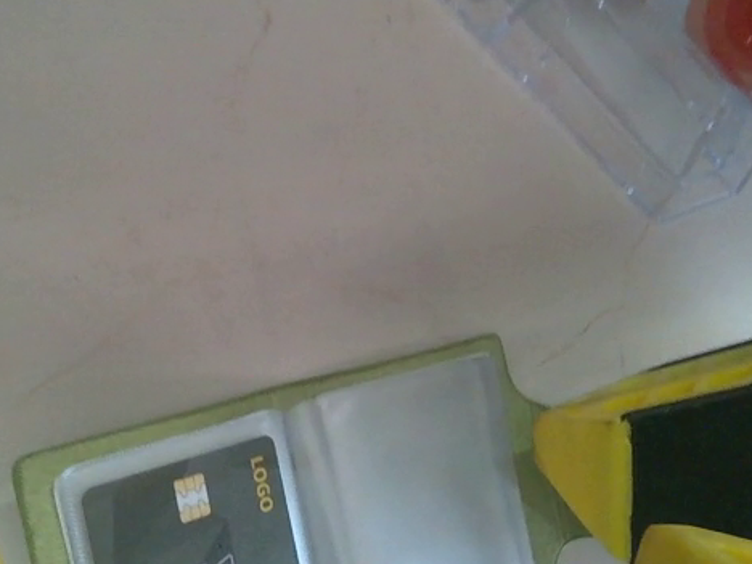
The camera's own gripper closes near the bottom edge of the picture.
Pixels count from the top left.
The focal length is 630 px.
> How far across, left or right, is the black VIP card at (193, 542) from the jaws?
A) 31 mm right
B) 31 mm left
B
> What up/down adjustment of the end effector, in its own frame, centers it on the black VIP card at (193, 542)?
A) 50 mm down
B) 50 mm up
A
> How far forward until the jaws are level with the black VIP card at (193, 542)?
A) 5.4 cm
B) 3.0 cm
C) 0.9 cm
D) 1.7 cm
A
